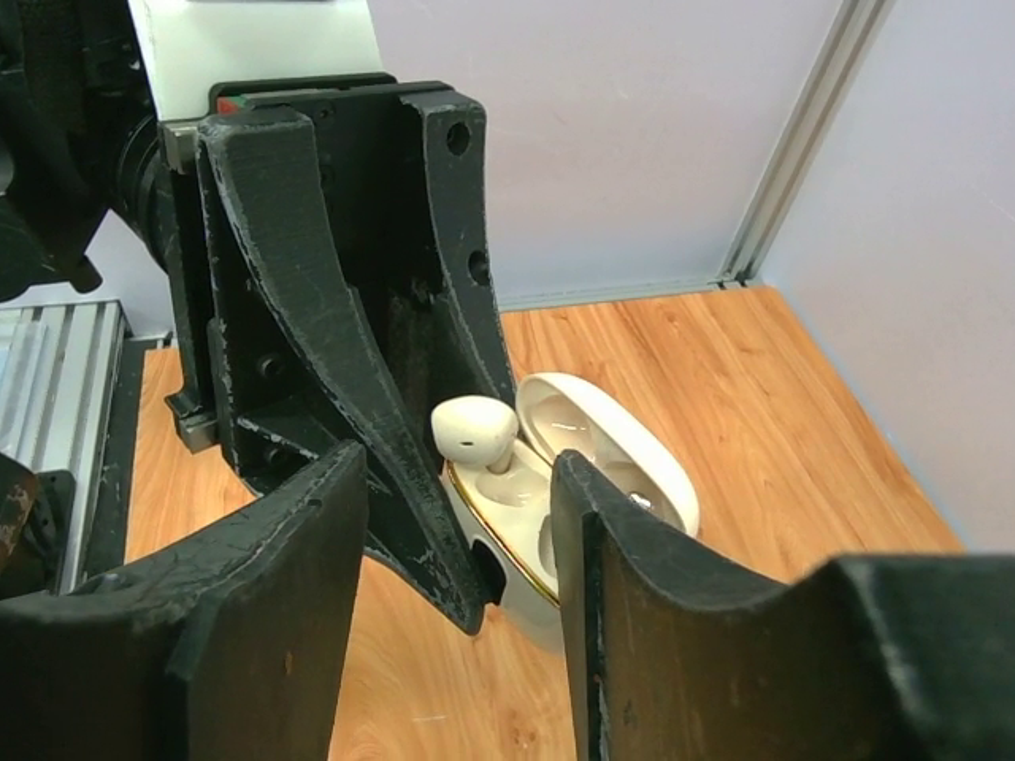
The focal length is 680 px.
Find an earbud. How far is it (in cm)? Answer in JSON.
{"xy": [474, 427], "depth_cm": 14.5}
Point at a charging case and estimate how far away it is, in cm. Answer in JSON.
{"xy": [573, 419], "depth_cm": 15.1}
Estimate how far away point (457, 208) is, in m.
0.170
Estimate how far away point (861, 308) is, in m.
0.693
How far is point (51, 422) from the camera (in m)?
0.605
